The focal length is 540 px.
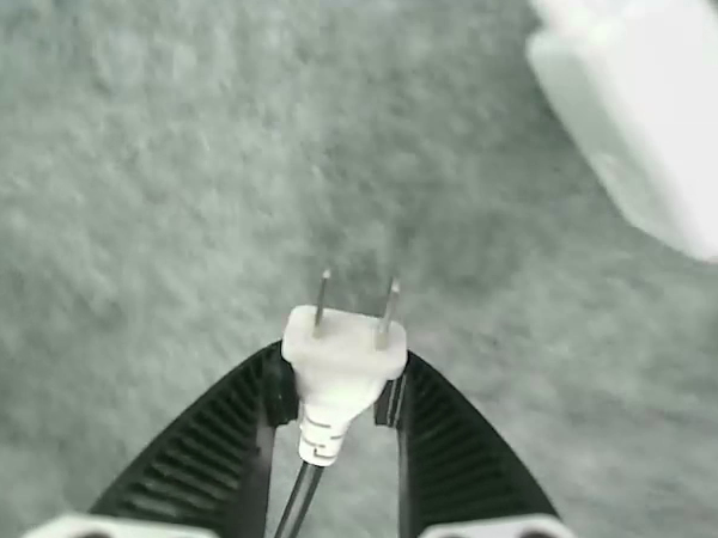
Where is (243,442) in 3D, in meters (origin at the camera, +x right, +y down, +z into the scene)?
(-0.020, 0.031, 0.095)

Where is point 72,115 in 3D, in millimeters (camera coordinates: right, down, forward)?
(-62, -33, 119)

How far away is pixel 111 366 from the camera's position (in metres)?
0.150

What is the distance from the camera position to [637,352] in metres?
0.144

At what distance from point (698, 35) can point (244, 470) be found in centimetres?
10.1

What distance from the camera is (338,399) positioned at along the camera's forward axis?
117mm

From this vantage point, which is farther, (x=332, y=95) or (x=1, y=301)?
(x=1, y=301)

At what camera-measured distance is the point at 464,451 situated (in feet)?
0.310

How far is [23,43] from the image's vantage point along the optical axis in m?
0.112

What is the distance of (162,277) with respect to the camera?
0.137m

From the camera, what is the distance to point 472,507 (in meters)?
0.083

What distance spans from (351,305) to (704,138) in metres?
0.084

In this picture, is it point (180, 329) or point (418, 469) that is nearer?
point (418, 469)

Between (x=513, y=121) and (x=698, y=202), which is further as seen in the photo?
(x=513, y=121)

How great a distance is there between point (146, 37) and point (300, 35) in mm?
31

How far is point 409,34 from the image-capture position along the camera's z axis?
110 millimetres

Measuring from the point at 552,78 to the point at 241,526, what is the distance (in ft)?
0.312

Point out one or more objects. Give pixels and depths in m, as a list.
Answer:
- blurred white block (652, 107): 0.087 m
- white two-prong plug (340, 347): 0.111 m
